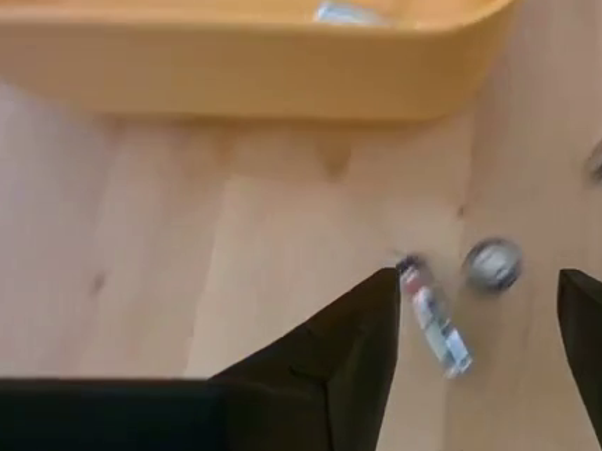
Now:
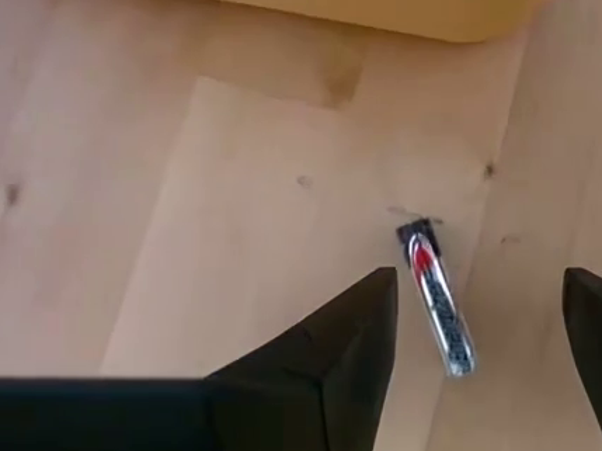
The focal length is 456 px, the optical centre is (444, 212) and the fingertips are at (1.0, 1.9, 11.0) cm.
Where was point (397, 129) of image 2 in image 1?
[384, 191]
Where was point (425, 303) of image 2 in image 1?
[420, 323]
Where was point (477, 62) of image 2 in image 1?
[440, 132]
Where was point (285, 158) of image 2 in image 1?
[301, 225]
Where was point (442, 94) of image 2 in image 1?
[416, 160]
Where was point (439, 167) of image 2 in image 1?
[421, 215]
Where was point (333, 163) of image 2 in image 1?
[338, 224]
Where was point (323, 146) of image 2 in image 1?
[329, 213]
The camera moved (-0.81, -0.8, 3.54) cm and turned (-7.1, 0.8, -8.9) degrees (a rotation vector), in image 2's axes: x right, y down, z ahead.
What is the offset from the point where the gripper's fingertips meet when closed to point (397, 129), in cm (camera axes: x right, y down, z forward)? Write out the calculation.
Match in image 1: (384, 191)
Lens distortion: small, but the parallax is too slight for a reliable depth
Estimated depth ~ 13.4 cm
Right of the camera = (x - centre x) * depth / focal length = (397 - 444) * 13.4 / 456 = -1.4 cm
Down from the camera = (y - centre y) * depth / focal length = (129 - 212) * 13.4 / 456 = -2.4 cm
From the fingertips = (right, down, depth) - fingertips = (-1.4, -2.4, 13.4) - (1.0, 1.9, 11.0) = (-2.4, -4.3, 2.4) cm
Would closing now pinch that exact spot? no
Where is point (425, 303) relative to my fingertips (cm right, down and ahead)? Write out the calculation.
Match in image 1: (420, 323)
Lens distortion: small
Without the rotation = (420, 323) rotated by (7.1, -0.8, 8.9) degrees = (402, 260)
Parallax in y = 260 - 303 = -43 px
Pixels from centre = 260 - 212 = 48 px
Depth = (focal length * move down - pixels from centre * move ahead) / parallax = (456 * (-0.8) - 48 * 3.54) / (-43) = (-364.8 - 169.92) / (-43) = -534.72 / (-43) = 12.4 cm
Right of the camera = (x - centre x) * depth / focal length = (425 - 444) * 12.4 / 456 = -0.5 cm
Down from the camera = (y - centre y) * depth / focal length = (303 - 212) * 12.4 / 456 = 2.5 cm
From the fingertips = (right, down, depth) - fingertips = (-0.5, 2.5, 12.4) - (1.0, 1.9, 11.0) = (-1.5, 0.6, 1.4) cm
Would closing now pinch that exact spot? maybe
